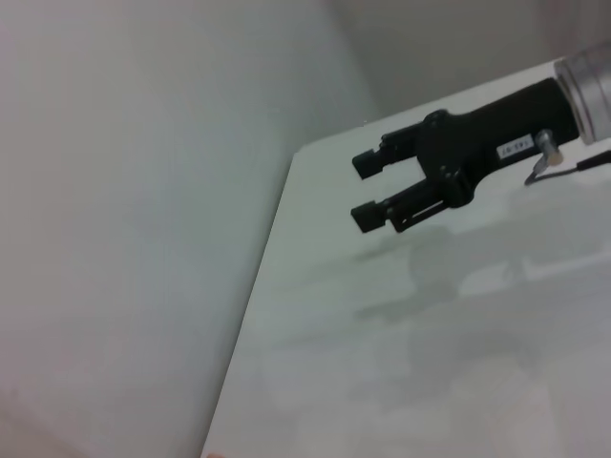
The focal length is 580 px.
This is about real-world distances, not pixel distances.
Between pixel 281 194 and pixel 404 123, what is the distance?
0.162 metres

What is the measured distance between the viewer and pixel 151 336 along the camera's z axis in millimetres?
437

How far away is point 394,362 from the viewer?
1.409 feet

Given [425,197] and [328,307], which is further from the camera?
[328,307]

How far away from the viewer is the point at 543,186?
49.1 centimetres

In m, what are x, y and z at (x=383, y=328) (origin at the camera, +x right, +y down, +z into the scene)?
(0.065, 0.075, 0.458)

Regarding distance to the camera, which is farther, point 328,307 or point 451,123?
point 328,307

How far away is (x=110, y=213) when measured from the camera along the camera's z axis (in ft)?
1.383

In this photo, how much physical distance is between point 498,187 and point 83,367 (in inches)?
14.39

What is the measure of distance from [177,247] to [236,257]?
8.9 cm

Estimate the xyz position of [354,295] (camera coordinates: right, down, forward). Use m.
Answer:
(0.047, 0.053, 0.498)

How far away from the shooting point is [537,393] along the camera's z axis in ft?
1.196

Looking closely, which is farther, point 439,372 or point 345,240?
point 345,240

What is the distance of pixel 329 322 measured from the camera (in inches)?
19.21

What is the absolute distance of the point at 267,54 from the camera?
70.3cm

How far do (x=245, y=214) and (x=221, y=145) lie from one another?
73 millimetres

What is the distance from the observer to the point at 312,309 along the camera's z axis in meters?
0.509

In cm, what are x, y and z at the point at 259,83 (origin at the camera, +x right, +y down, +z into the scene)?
(-4.7, -17.2, 66.9)

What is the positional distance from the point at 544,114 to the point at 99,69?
1.026 feet

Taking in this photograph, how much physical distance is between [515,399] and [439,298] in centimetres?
10.4

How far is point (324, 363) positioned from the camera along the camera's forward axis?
0.459m
